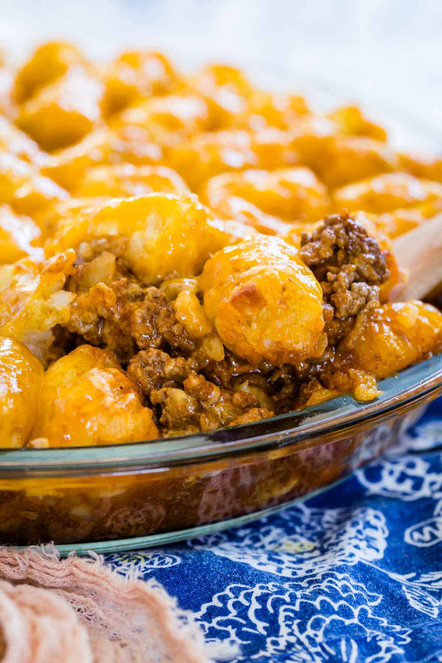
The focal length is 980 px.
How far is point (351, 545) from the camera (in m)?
0.22
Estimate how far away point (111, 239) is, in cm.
21.4
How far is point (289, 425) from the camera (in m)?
0.19
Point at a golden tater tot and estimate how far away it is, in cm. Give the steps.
Location: (150, 233)
Opposite edges: (59, 227), (228, 240)
Size in the image = √((228 - 59)² + (240 - 227)²) = 169 px
True size ≈ 3.7 cm
Depth = focal length × true size / size in the image = 980 × 3.7 / 169 = 21.5 cm
